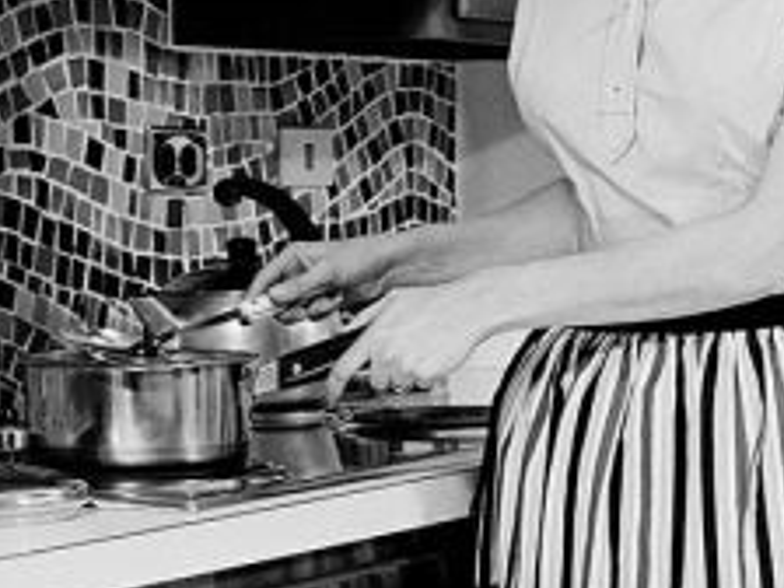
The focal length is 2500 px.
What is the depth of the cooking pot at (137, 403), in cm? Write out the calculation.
Opposite edges: (22, 409), (249, 415)
Physical span ≈ 19.1 cm
Apparent span = √((249 - 22)² + (415 - 409)²) = 227 px
Distance from the camera = focal length × physical span / apparent span = 2500 × 19.1 / 227 = 210.4 cm
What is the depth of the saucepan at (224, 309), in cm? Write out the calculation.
Opposite edges: (129, 302), (345, 326)
Physical span ≈ 21.1 cm
Apparent span = √((345 - 129)² + (326 - 302)²) = 217 px
Distance from the camera = focal length × physical span / apparent span = 2500 × 21.1 / 217 = 243.1 cm
